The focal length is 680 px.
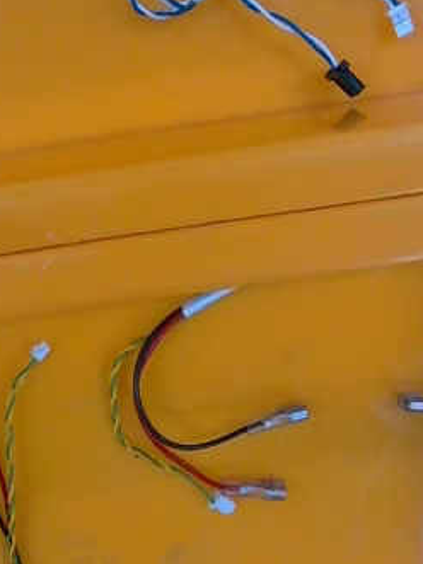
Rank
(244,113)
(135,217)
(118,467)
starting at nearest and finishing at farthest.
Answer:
(135,217)
(244,113)
(118,467)

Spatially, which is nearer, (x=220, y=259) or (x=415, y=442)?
(x=220, y=259)

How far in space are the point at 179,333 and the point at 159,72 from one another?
81mm

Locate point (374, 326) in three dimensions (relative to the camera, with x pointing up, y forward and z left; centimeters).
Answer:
(-1.5, 23.0, -5.3)

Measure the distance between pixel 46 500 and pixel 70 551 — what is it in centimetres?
2.3

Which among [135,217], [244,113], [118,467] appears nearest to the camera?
[135,217]

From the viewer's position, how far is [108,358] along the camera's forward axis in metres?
0.222

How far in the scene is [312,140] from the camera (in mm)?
150

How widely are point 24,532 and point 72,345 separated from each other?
0.076 meters

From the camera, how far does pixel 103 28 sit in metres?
0.198

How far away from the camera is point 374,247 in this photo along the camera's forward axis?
0.516 ft

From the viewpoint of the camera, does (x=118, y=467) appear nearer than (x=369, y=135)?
No

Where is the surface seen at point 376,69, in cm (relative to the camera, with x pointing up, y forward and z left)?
(6.2, 21.1, -4.8)

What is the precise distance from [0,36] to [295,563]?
20.7 centimetres

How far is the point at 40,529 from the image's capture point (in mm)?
234

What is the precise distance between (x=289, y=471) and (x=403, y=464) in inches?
1.59

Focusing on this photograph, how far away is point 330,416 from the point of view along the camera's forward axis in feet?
0.773

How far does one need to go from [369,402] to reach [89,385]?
96 millimetres

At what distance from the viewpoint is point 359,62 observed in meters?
0.210

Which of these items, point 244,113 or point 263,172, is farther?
point 244,113

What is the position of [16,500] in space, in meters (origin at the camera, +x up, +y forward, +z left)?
(-0.079, 0.231, 0.070)

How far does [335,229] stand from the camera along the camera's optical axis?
0.509ft

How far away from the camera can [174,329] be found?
8.77 inches
